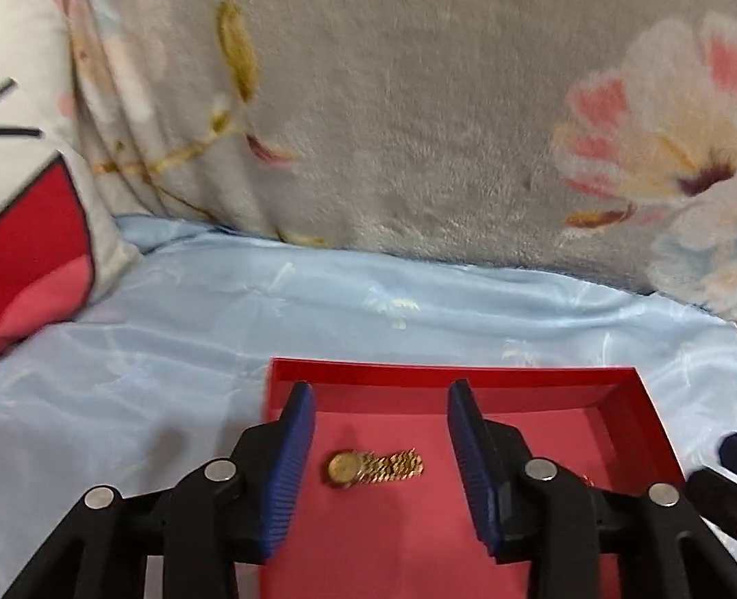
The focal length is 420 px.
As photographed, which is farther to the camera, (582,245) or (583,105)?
(582,245)

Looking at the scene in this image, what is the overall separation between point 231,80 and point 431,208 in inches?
6.92

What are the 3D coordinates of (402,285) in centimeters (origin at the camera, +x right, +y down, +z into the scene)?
(2.6, -1.0, 31.8)

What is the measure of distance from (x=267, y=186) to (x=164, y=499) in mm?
273

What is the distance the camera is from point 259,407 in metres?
0.24

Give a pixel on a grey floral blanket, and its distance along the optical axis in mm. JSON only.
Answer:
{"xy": [448, 76], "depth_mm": 230}

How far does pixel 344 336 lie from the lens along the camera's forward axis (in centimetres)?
28.2

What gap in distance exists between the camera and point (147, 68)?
24.6cm

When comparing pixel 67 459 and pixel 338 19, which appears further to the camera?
pixel 338 19

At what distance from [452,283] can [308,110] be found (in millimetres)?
167

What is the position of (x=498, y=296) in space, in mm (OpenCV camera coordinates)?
(102, -2, 320)

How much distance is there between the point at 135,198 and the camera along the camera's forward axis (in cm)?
34.0

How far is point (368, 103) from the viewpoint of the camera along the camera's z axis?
0.25m

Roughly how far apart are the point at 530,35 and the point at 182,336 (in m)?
0.28

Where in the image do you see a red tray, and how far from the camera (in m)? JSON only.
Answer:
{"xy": [640, 411], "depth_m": 0.238}

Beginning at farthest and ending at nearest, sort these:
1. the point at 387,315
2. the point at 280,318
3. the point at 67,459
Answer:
the point at 387,315 → the point at 280,318 → the point at 67,459

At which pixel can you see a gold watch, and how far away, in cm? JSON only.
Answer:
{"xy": [372, 466], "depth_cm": 22.2}

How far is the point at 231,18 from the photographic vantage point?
0.699 feet

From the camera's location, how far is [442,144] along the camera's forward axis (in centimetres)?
27.0

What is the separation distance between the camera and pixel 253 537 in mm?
65
